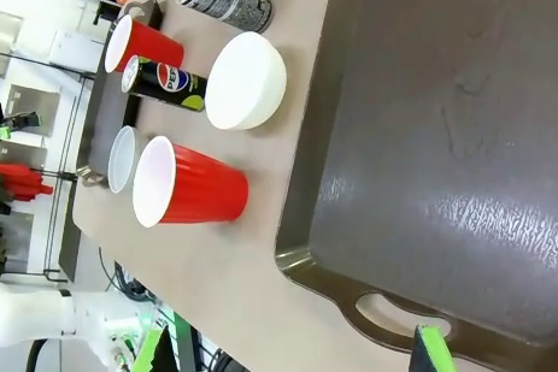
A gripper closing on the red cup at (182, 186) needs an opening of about 80 mm.
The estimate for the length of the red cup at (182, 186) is 133 mm.
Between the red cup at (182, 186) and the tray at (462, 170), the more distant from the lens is the red cup.
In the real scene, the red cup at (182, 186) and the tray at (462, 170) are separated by 265 mm, point to point.
